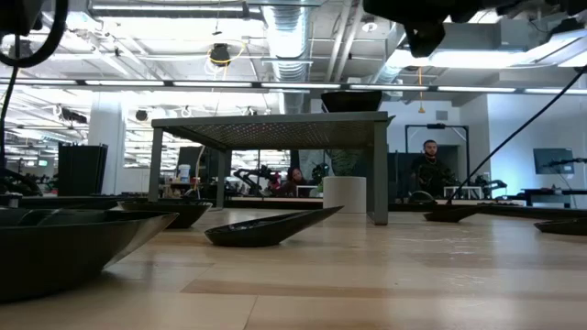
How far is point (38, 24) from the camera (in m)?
0.205
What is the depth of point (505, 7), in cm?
28.8
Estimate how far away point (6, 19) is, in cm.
18.8
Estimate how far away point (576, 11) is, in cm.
29.0
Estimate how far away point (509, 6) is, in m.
0.287
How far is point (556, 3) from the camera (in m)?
0.336
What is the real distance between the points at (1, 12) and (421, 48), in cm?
36.0
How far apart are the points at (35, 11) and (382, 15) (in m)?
0.274
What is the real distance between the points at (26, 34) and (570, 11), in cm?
47.0
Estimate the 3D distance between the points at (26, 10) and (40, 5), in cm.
3.2
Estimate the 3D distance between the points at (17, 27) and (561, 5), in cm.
49.1
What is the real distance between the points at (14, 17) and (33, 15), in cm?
1.0
